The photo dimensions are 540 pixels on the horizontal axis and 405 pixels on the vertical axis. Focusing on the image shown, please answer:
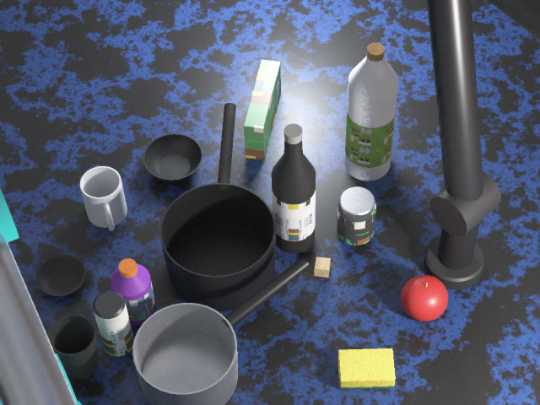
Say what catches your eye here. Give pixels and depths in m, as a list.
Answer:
- pot [219, 237]: 2.100 m
- bowl [61, 275]: 2.058 m

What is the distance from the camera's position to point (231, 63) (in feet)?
7.76

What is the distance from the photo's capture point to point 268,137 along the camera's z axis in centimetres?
222.3

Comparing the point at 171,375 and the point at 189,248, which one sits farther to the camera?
the point at 189,248

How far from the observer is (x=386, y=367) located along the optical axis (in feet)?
6.24

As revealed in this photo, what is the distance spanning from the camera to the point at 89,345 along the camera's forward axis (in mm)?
1856

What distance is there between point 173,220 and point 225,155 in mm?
150

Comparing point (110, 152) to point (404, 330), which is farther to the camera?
point (110, 152)

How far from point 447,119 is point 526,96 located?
0.61 metres

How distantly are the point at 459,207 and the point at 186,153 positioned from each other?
60.4 cm

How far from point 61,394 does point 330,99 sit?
3.673 feet

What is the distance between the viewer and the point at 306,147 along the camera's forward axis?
2.23 metres

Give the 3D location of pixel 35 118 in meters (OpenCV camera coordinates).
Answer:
(-0.468, -0.168, 2.288)

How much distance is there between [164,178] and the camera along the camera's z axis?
7.040 feet

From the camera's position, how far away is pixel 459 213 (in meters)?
1.85

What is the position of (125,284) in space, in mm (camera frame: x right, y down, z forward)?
(-242, 138, 1914)

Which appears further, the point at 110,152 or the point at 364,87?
the point at 110,152

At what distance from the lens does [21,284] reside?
139.4cm
